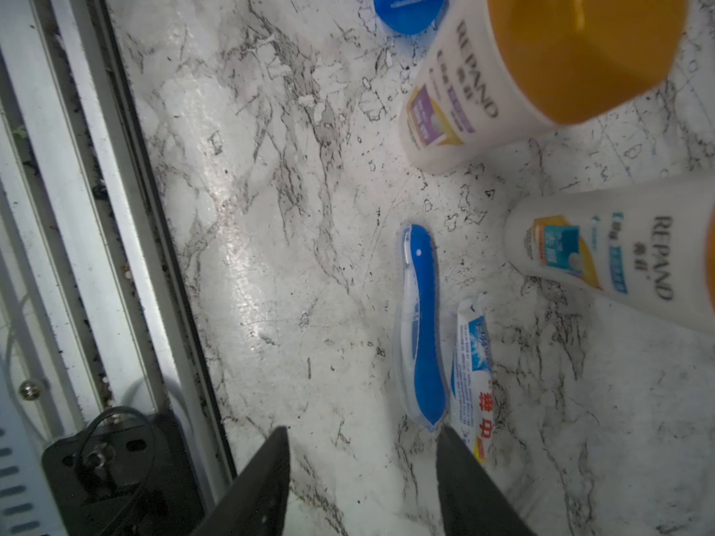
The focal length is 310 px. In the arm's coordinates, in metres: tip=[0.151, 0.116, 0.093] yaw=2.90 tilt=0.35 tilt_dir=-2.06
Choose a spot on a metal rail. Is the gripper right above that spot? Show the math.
Metal rail: pixel (89, 242)
Spot straight below the gripper: (355, 345)
Offset right in the picture ≈ -0.138 m
Offset up in the picture ≈ 0.055 m
Picture right, in the arm's axes = (cos(yaw), sin(yaw)) = (cos(2.90), sin(2.90)) = (-0.971, 0.239)
Picture up, in the arm's axes = (-sin(yaw), cos(yaw)) = (-0.239, -0.971)
Move = offset right × picture right + offset up × picture up = -0.138 × (-0.971, 0.239) + 0.055 × (-0.239, -0.971) = (0.121, -0.086) m
New position = tip + move = (0.151, 0.116) + (0.121, -0.086) = (0.272, 0.030) m
Length of the move = √(0.121² + (-0.086)²) = 0.148 m
Lined up (within 0.02 m)? 0.148 ≥ 0.02, so no
